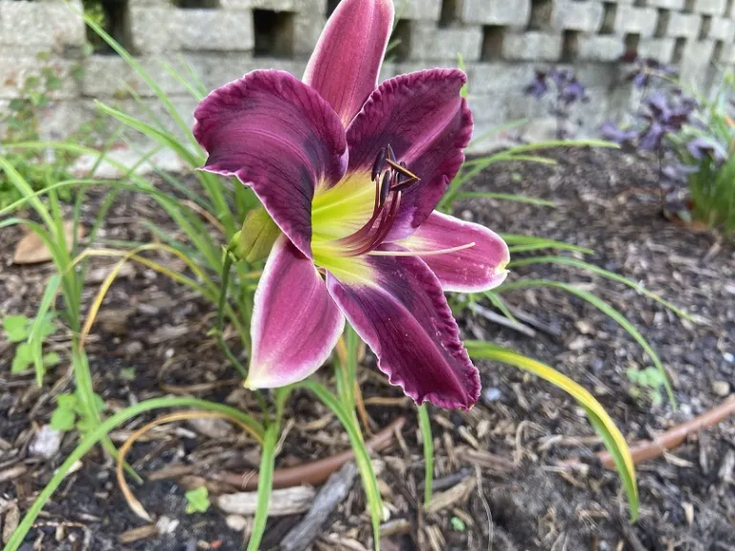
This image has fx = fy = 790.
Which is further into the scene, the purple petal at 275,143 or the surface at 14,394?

The surface at 14,394.

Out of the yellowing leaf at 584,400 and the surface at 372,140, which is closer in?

The surface at 372,140.

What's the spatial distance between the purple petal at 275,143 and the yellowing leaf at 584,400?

9.1 inches.

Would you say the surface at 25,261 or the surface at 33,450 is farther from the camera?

The surface at 25,261.

